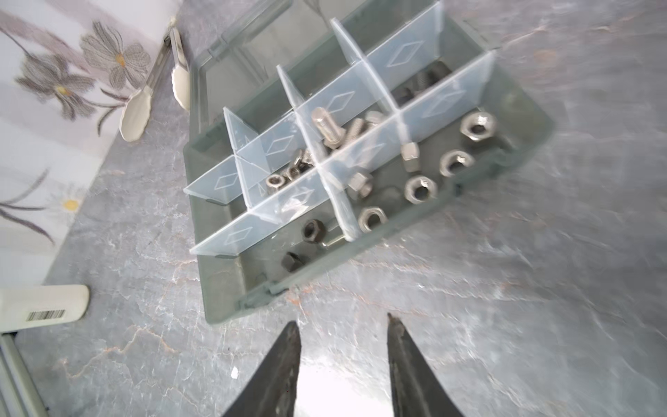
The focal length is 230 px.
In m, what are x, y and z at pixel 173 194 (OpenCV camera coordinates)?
(-0.249, -0.008, 0.347)

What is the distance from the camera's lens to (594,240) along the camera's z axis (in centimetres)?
16.1

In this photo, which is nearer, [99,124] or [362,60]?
[362,60]

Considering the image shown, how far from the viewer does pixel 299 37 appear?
323 millimetres

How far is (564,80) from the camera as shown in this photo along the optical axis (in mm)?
193

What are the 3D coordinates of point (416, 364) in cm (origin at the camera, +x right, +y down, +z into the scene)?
(2.2, 4.6, 7.0)

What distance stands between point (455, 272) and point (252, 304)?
0.555 feet

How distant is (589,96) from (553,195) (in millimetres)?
81

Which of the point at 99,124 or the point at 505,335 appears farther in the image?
the point at 99,124

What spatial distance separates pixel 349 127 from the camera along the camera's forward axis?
25.3 cm

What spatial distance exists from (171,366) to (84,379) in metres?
0.17

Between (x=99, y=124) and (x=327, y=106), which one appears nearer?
(x=327, y=106)

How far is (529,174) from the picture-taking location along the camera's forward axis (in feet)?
0.61

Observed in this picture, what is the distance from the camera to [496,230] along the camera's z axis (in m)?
0.18

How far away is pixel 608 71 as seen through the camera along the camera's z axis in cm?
18.3

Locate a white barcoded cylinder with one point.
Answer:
[42, 306]

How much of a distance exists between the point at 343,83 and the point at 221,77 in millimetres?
254

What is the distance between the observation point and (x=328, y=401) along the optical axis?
198 mm
